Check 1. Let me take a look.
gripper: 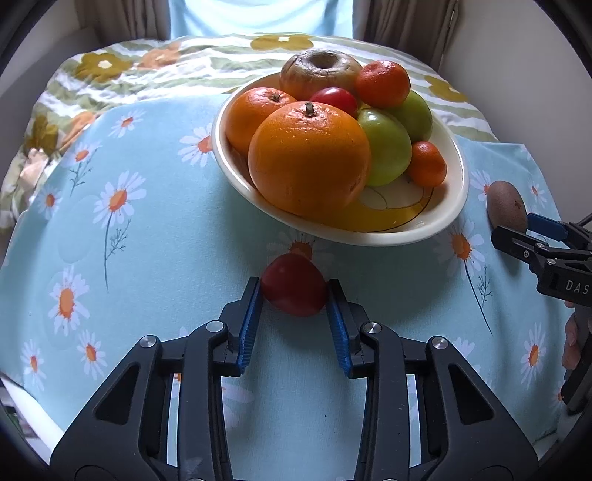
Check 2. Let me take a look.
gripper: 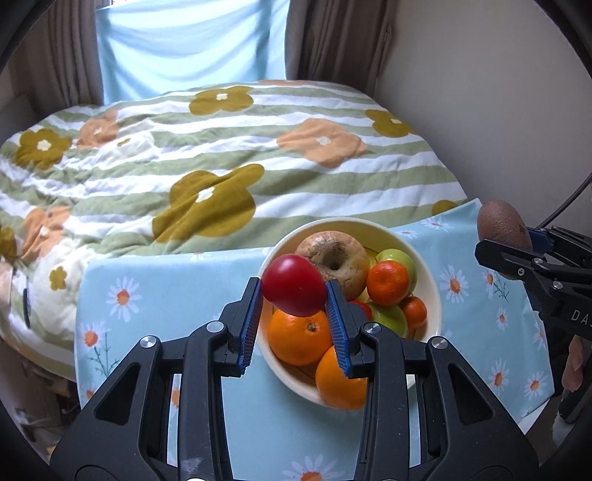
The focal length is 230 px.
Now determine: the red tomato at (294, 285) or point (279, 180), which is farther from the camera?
point (279, 180)
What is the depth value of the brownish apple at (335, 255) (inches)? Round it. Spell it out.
eight inches
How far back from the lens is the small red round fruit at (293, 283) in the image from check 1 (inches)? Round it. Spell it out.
four inches
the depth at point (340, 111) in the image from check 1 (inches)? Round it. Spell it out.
four inches
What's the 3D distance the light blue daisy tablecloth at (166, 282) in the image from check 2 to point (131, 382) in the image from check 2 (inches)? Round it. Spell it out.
eight inches
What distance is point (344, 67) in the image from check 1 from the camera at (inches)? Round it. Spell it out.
five inches
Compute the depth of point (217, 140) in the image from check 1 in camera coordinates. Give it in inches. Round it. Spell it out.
five inches
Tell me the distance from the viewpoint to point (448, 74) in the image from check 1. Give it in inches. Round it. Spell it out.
thirty-three inches
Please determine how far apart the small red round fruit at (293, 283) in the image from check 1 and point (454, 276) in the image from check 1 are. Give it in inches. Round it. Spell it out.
five inches
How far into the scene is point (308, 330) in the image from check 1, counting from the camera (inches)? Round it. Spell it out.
five inches
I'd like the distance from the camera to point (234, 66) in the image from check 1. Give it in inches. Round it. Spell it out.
twenty-five inches
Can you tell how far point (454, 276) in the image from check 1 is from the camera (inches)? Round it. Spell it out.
five inches
